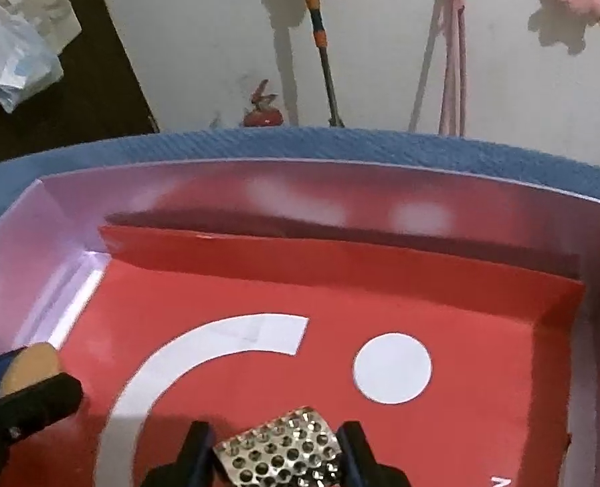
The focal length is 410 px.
estimated depth of the point at (181, 357): 18.4 cm.
estimated depth of the point at (257, 453): 9.6 cm.
estimated depth of the point at (144, 112): 141.8 cm.
estimated depth of the point at (324, 388): 16.2 cm.
